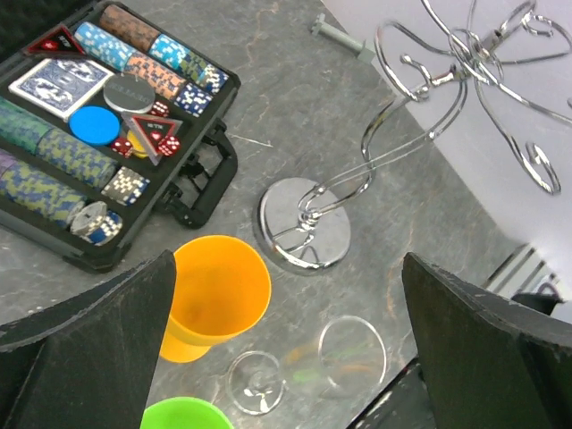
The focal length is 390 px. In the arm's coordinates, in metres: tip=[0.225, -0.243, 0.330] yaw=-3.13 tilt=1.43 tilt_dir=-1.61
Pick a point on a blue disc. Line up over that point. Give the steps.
Blue disc: pixel (93, 121)
Going straight down, the gripper lands at: (173, 378)
Offset right in the picture ≈ -0.135 m
Offset up in the picture ≈ 0.250 m
Picture right, in the arm's axes = (cos(yaw), sin(yaw)) = (cos(-3.13), sin(-3.13)) = (-1.000, -0.012)
Picture up, in the arm's axes = (-sin(yaw), cos(yaw)) = (0.012, -1.000)
Move = offset right * picture right + offset up * picture up = -0.135 * (-1.000, -0.012) + 0.250 * (0.012, -1.000) = (0.138, -0.248) m
Target = tip + move = (0.225, -0.243) + (0.138, -0.248) = (0.363, -0.491) m
Distance to move = sqrt(0.138^2 + (-0.248)^2) = 0.284 m
Already lined up (within 0.02 m)? 0.284 >= 0.02, so no
